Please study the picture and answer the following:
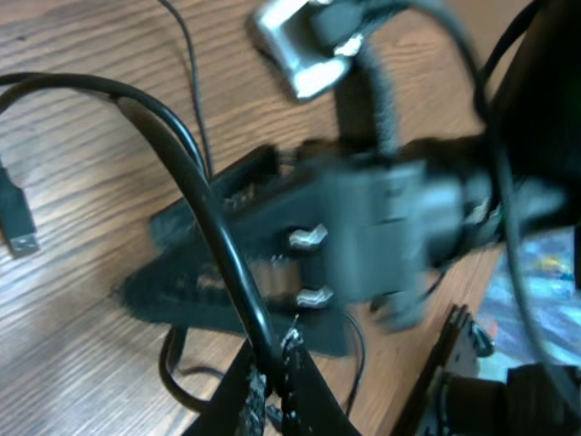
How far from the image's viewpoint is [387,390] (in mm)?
423

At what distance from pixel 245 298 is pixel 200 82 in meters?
0.278

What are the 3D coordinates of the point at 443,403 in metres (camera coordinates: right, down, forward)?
(0.162, 0.197, 0.418)

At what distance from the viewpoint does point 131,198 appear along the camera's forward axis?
0.263 metres

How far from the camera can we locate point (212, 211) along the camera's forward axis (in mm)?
83

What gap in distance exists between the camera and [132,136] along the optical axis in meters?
0.270

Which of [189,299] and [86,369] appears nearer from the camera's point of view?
[189,299]

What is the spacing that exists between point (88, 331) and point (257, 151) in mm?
147

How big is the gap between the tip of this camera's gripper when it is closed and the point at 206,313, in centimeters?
5.0

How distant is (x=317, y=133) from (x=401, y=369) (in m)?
0.281

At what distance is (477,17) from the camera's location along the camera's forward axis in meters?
0.713

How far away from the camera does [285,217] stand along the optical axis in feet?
0.423

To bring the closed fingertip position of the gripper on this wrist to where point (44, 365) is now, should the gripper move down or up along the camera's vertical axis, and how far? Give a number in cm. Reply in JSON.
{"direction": "down", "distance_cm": 4.7}

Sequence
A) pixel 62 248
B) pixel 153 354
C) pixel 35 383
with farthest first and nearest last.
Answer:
pixel 153 354 > pixel 62 248 > pixel 35 383

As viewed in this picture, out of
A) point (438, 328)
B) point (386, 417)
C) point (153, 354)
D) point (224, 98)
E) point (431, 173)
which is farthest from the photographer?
point (438, 328)

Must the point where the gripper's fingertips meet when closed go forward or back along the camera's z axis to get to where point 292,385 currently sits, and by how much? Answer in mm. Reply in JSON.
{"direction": "back", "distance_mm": 26}

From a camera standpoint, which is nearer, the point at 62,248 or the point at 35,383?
the point at 35,383

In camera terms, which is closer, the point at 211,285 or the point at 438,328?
the point at 211,285

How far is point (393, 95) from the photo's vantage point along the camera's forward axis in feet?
1.808

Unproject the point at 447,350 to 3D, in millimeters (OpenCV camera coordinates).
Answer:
(196, 166, 495)

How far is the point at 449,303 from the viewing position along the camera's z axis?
0.560m

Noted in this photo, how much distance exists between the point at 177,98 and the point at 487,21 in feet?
2.141

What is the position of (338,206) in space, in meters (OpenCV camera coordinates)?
(0.015, -0.004, 0.127)

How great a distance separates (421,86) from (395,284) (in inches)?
22.01

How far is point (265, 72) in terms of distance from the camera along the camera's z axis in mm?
376

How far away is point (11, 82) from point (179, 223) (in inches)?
5.31

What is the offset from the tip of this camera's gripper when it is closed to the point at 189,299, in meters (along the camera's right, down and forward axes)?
(-0.032, -0.005, 0.042)
